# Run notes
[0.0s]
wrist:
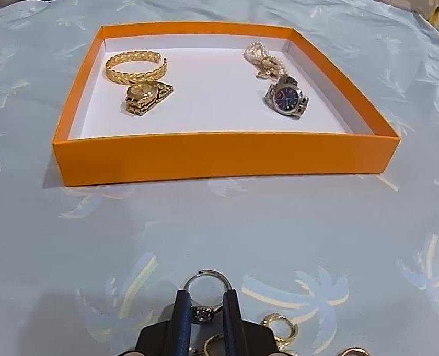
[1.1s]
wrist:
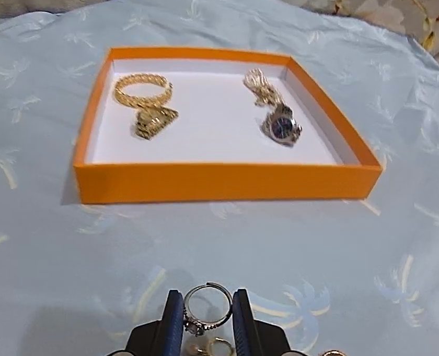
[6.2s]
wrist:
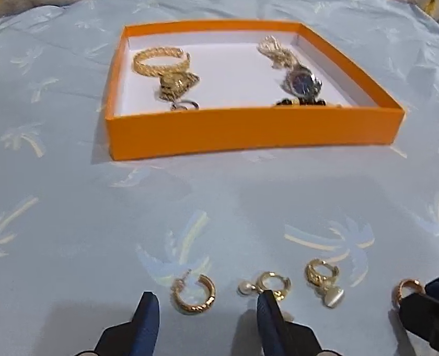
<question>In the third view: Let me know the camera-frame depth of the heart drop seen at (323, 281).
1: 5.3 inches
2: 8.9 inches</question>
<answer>1</answer>
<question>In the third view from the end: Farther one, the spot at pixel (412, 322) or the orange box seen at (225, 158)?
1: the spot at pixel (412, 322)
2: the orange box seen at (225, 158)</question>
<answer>2</answer>
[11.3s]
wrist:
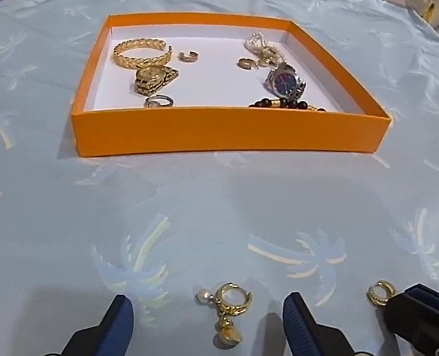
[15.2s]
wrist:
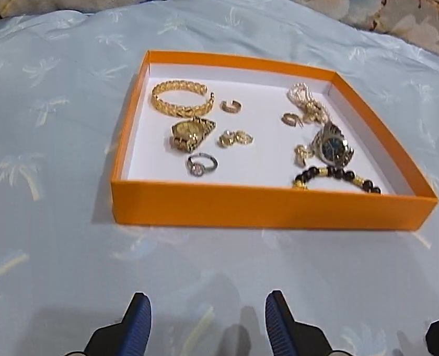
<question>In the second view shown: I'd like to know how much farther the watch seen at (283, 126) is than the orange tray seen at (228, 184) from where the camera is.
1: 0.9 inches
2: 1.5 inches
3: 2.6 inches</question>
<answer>3</answer>
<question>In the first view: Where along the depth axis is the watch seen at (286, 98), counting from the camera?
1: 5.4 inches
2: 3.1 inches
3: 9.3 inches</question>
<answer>3</answer>
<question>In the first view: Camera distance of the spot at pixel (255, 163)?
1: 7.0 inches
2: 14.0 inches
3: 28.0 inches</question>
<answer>1</answer>
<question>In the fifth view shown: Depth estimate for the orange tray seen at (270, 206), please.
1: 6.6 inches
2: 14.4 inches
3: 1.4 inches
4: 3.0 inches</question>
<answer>1</answer>
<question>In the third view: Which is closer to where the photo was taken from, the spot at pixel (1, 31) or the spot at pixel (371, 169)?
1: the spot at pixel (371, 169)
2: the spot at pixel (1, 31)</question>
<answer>1</answer>
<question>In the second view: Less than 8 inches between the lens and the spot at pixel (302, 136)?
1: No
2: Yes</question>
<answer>1</answer>
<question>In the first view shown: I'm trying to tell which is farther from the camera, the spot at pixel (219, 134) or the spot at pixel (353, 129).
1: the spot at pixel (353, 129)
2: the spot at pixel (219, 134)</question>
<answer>1</answer>
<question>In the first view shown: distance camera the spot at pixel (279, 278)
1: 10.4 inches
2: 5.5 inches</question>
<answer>2</answer>
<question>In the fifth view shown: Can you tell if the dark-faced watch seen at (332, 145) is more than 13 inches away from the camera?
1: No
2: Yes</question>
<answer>1</answer>
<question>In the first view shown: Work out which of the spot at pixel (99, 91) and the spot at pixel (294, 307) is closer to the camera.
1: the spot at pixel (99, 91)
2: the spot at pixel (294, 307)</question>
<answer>2</answer>
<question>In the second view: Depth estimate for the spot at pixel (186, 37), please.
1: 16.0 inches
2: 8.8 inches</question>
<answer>1</answer>
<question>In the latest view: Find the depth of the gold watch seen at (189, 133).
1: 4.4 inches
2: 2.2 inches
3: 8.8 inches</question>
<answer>3</answer>
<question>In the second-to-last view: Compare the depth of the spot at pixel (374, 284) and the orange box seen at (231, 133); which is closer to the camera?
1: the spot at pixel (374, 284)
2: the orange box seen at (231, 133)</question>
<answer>1</answer>
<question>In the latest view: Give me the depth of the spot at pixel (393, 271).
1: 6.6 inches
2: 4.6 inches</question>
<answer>1</answer>
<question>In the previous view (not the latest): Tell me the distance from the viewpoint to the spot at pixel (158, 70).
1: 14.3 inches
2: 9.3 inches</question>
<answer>2</answer>
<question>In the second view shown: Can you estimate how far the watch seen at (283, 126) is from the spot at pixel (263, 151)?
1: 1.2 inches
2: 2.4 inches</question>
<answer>1</answer>
